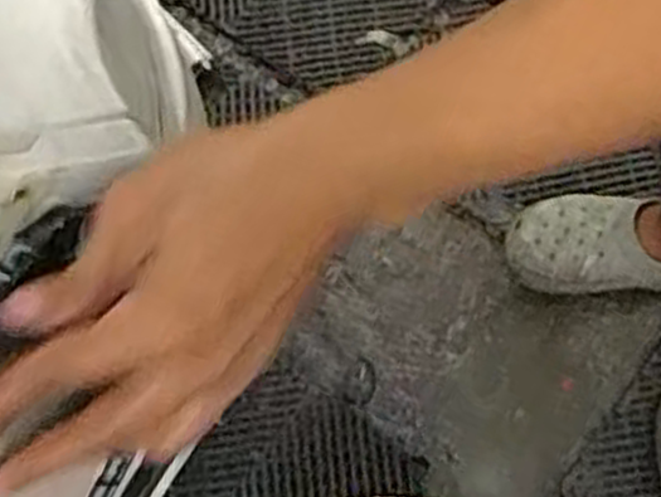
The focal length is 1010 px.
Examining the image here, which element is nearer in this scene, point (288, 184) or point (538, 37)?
point (538, 37)

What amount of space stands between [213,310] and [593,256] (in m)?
0.862

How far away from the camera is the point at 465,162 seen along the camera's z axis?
361 mm

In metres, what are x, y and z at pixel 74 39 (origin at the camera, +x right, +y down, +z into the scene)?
(-0.118, -0.097, 0.493)

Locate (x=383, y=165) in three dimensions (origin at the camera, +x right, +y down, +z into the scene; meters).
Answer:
(0.020, -0.030, 0.373)

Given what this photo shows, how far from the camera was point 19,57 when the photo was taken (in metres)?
0.465

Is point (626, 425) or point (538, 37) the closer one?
point (538, 37)

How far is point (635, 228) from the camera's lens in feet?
3.790

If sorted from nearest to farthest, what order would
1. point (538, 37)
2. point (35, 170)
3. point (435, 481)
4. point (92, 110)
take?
1. point (538, 37)
2. point (35, 170)
3. point (92, 110)
4. point (435, 481)

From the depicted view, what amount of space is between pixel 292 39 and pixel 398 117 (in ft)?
3.445

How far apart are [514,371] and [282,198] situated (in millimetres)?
869

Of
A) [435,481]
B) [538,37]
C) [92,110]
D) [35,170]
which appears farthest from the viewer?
[435,481]

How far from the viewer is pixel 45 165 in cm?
43.0

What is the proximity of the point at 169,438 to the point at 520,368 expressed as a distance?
0.851 metres

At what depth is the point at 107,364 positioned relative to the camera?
0.375 m

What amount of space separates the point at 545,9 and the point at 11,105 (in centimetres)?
22.6

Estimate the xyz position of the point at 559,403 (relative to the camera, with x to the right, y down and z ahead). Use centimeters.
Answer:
(27.5, 18.6, 118.1)

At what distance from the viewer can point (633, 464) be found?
3.761ft

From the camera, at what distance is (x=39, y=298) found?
396mm

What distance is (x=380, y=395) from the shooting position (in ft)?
4.009

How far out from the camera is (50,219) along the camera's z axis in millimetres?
430

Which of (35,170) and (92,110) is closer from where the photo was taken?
(35,170)

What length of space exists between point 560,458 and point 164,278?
885 millimetres
